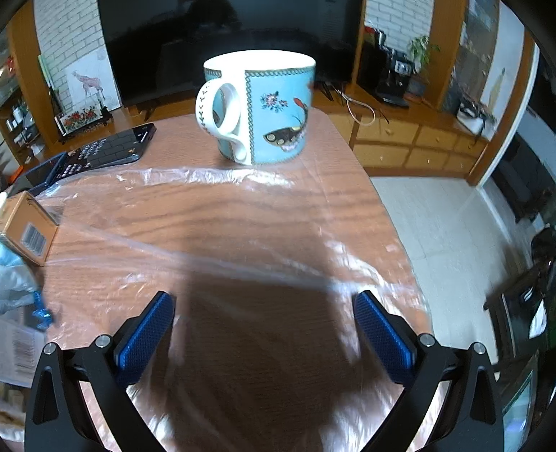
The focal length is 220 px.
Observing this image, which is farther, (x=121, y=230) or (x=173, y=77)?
(x=173, y=77)

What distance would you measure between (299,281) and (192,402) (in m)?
0.089

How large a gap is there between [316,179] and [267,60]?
100mm

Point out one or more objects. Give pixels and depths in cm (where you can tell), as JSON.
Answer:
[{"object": "blue patterned mug", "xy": [262, 106], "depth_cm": 12.7}, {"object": "box", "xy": [28, 232]}]

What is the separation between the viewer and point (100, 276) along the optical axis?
0.112 m

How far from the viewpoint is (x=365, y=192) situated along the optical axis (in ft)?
0.526

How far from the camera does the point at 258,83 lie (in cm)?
11.3

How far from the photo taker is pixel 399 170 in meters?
1.314

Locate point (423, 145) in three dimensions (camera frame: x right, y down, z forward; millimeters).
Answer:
(951, -530, 1147)

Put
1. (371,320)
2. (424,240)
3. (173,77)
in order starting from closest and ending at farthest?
(371,320), (173,77), (424,240)

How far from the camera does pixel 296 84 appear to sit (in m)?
0.124

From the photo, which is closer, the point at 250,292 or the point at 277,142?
the point at 250,292

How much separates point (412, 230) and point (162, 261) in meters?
1.288

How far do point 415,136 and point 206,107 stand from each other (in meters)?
1.407

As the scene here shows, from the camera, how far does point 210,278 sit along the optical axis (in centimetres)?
11.7

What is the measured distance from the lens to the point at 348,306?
0.110 metres

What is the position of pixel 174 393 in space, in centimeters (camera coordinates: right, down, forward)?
(-5.1, 8.5, 7.8)

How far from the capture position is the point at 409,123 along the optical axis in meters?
1.010
